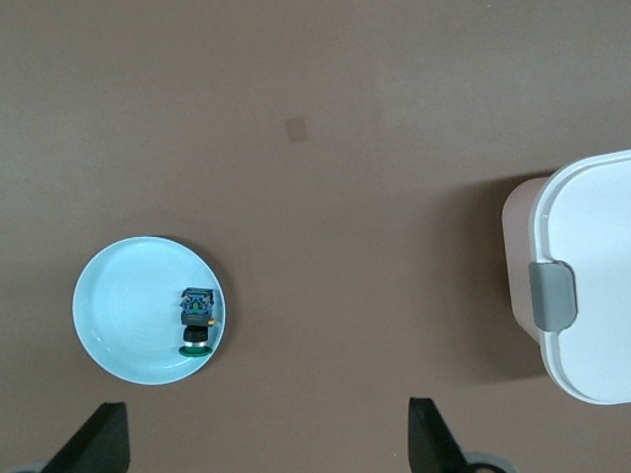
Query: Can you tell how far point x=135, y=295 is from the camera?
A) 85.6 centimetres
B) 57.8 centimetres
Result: B
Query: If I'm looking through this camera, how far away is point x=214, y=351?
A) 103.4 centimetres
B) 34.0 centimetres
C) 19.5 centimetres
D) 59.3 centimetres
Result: D
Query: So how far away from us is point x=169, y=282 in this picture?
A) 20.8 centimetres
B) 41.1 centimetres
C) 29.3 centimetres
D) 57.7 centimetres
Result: D
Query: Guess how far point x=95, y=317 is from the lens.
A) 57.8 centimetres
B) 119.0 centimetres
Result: A
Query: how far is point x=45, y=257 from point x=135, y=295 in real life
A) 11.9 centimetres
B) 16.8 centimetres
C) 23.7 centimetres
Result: A
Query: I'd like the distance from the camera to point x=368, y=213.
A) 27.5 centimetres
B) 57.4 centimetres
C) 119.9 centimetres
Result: B
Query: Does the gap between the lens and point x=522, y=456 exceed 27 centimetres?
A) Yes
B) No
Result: A
